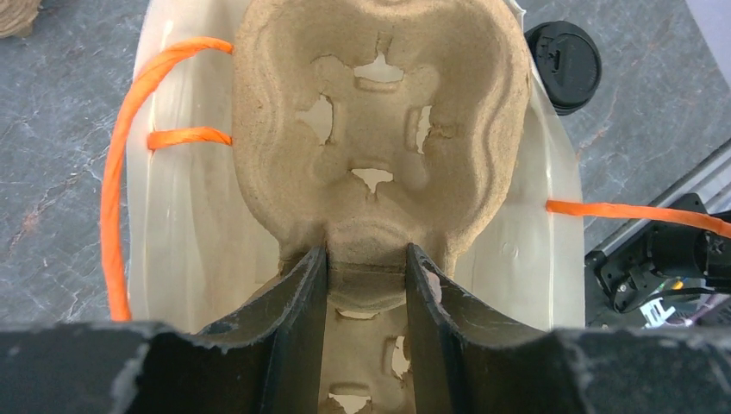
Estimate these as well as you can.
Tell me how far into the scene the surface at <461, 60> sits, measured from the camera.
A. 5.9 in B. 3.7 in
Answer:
A.
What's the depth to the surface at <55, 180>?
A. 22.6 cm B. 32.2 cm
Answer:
B.
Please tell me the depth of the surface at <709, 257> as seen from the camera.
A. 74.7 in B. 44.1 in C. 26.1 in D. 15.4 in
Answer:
D.
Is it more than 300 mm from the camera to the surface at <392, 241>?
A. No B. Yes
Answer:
A.
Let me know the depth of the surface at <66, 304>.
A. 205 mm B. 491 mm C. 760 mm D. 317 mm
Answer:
D.
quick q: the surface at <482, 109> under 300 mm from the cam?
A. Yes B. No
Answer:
A.
